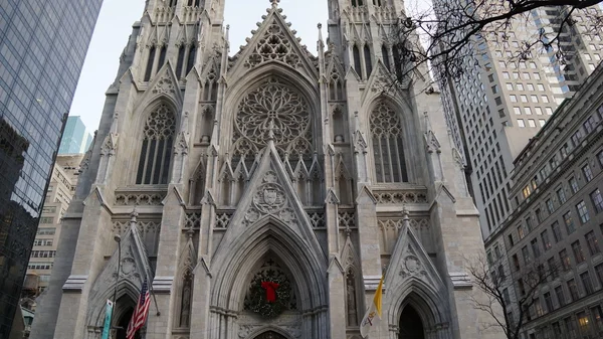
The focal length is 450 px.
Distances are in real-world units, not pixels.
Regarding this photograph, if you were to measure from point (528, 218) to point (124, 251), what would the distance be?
34362 millimetres

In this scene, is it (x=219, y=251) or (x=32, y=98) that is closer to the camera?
(x=219, y=251)

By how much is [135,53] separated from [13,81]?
60.8 ft

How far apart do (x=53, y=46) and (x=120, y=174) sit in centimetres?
2884

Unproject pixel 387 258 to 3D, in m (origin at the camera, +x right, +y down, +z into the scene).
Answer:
(3.92, 4.04, 20.64)

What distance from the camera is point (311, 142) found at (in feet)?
81.3

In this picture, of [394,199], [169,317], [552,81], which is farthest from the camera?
[552,81]

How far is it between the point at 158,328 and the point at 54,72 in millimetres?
36252

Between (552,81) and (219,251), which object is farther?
(552,81)

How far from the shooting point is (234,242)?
20.5m

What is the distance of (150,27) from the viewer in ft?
92.8

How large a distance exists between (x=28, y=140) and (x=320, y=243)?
33.6 metres

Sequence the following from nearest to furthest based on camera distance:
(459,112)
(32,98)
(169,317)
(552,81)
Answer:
(169,317) < (32,98) < (552,81) < (459,112)

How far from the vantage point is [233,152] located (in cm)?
2439

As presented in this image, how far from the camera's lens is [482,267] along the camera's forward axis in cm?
1981

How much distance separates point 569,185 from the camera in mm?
33406

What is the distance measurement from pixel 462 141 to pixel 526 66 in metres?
12.5

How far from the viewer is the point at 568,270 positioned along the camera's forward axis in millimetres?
32469

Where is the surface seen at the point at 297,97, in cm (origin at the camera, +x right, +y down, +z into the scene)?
(-21, -423, 2642)

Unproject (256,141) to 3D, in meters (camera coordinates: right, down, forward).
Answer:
(-2.45, -1.54, 24.80)

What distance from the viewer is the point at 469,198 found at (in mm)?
21547

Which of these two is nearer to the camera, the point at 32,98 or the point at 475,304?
the point at 475,304

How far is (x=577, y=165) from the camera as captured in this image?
106 feet
